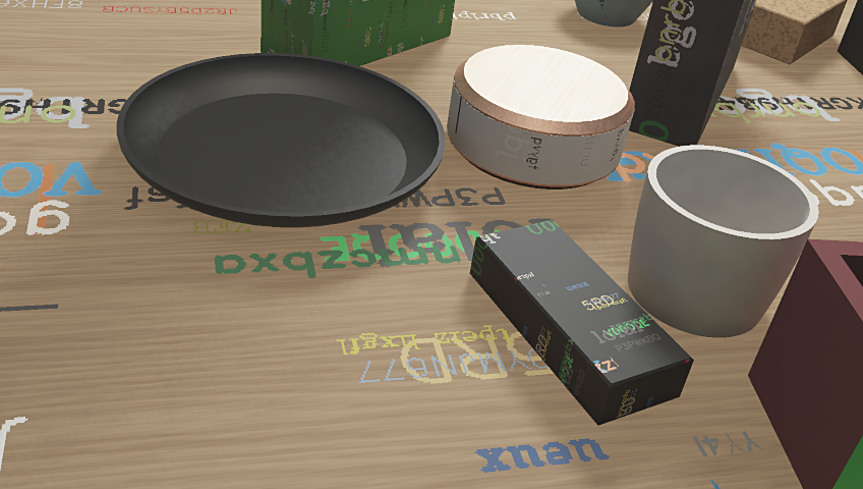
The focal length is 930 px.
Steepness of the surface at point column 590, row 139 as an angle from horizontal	89 deg
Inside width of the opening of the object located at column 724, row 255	5.7 cm
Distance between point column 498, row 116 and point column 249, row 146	11.1 cm
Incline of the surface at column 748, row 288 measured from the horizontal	85 deg
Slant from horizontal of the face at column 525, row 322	90 deg
